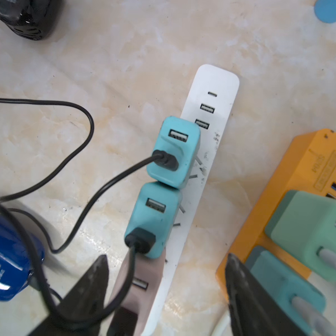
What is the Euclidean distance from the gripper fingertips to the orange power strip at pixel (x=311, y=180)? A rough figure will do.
0.14 metres.
